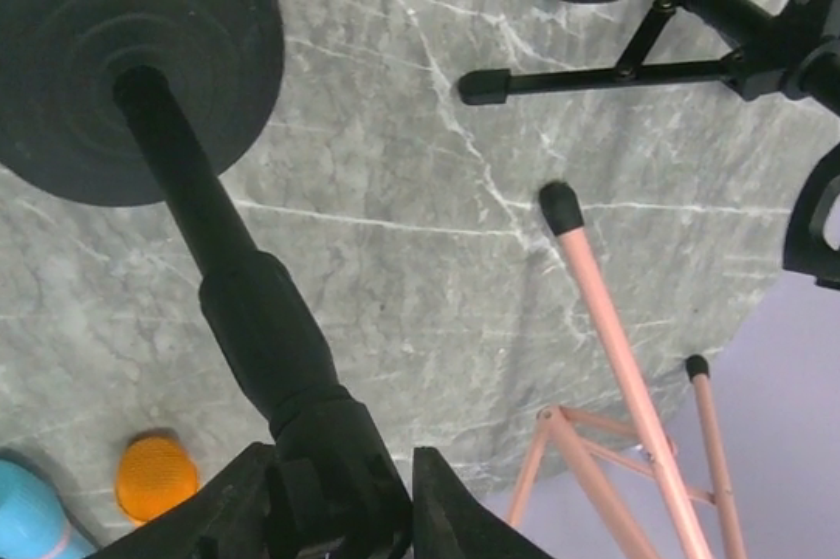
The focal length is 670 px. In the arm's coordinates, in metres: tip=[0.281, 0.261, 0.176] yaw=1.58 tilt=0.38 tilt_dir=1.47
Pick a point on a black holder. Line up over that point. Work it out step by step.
Black holder: at (344, 488)
Where the gripper would land: (344, 452)
Offset right in the image: about -0.004 m
Offset up in the image: about 0.008 m (as if seen from straight overhead; perspective puts the point's pixel below the landing spot)
Image right, in the arm's axes = (cos(yaw), sin(yaw)) = (cos(1.58), sin(1.58)) = (-0.009, 1.000)
Image up, in the arm's axes = (-sin(yaw), cos(yaw)) = (-1.000, -0.009)
Move = offset right * image right + offset up * image up = -0.004 * (-0.009, 1.000) + 0.008 * (-1.000, -0.009) = (-0.008, -0.004) m
Target = tip + move = (0.281, 0.261) + (-0.008, -0.004) = (0.273, 0.257) m
Length of the move = sqrt((-0.008)^2 + (-0.004)^2) = 0.009 m
Lined up to begin with (within 0.02 m)? 0.009 < 0.02, so yes
